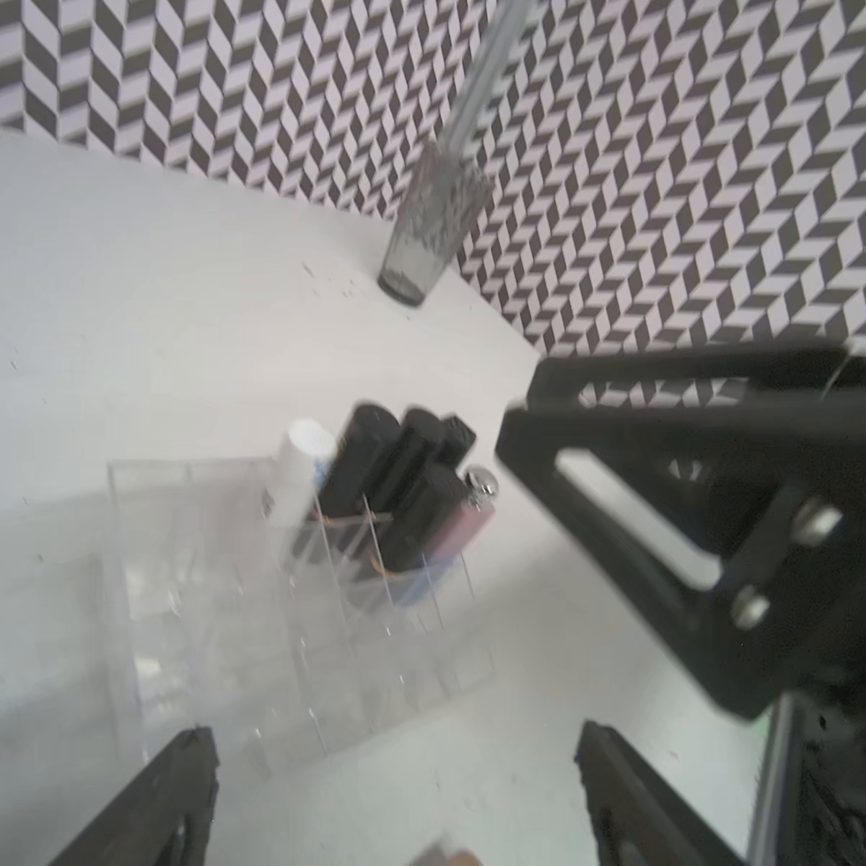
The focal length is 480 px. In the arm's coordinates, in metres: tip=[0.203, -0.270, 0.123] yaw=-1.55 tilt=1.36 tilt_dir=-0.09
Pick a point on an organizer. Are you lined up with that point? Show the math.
Organizer: at (279, 644)
Going straight down, the gripper lands: below the image
Offset right in the image ≈ 0.006 m
Offset up in the image ≈ 0.081 m
Image right, in the arm's axes = (cos(yaw), sin(yaw)) = (cos(-1.55), sin(-1.55)) = (0.021, -1.000)
Image up, in the arm's axes = (-sin(yaw), cos(yaw)) = (1.000, 0.021)
Move = offset right * image right + offset up * image up = 0.006 * (0.021, -1.000) + 0.081 * (1.000, 0.021) = (0.081, -0.004) m
Goal = tip + move = (0.203, -0.270) + (0.081, -0.004) = (0.284, -0.274) m
Length of the move = sqrt(0.081^2 + (-0.004)^2) = 0.081 m
Lined up (within 0.02 m)? 0.081 >= 0.02, so no
